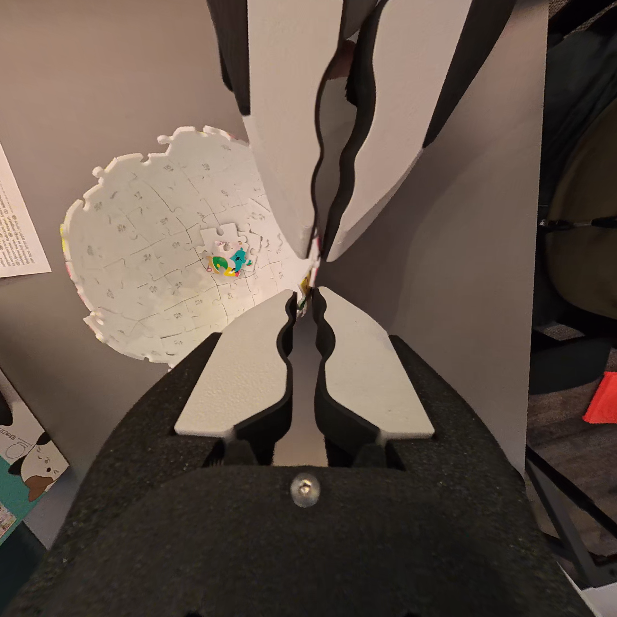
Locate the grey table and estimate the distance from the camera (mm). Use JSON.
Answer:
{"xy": [468, 300], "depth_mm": 260}

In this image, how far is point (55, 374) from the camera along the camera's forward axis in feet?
0.757

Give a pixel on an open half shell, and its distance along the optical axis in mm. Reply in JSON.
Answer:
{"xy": [160, 254], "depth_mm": 174}

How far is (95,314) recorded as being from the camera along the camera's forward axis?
0.125m

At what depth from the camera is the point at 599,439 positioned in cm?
143.1

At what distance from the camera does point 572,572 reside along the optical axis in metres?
1.690

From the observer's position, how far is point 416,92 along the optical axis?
0.275ft

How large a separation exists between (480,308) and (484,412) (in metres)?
0.134

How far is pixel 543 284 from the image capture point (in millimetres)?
404

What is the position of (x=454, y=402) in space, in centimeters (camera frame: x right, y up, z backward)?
(4.0, -2.6, -7.1)

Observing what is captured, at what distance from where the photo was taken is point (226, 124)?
192 millimetres

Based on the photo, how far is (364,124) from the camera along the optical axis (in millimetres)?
92

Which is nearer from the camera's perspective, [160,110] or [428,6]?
[428,6]

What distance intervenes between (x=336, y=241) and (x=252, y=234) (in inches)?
4.02

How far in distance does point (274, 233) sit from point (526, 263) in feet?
0.822

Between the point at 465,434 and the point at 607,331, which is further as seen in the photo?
the point at 607,331

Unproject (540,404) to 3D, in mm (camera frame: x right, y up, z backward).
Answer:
(1174, -484, -1307)

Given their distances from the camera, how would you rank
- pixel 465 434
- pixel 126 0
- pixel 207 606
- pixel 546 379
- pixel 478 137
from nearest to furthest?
1. pixel 207 606
2. pixel 465 434
3. pixel 126 0
4. pixel 478 137
5. pixel 546 379

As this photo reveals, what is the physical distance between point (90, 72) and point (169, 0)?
0.070 m
